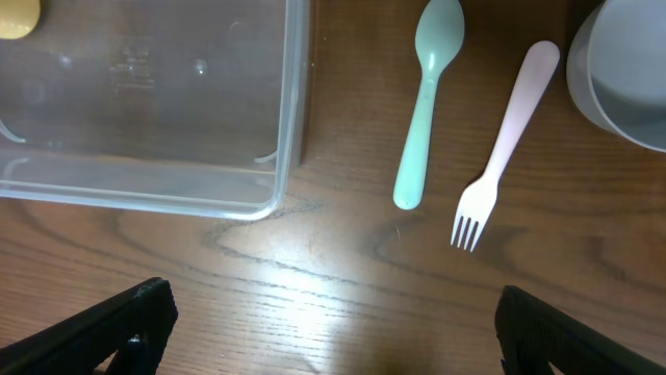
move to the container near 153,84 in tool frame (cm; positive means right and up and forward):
(-14.6, 3.2, 21.2)
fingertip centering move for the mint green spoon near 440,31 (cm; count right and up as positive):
(7.7, 7.2)
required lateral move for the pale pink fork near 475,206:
right
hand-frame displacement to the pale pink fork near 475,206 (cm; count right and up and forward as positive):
(11.1, -5.1, 15.9)
